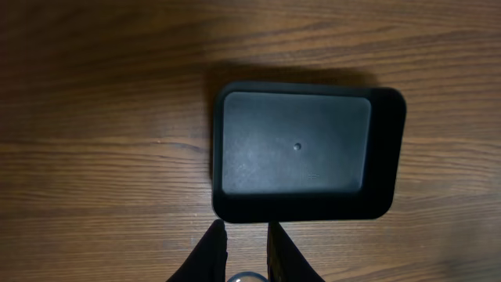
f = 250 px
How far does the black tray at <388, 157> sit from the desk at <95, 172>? 30.0 cm
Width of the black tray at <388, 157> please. 18.6 cm
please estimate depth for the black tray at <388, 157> 25.9 cm
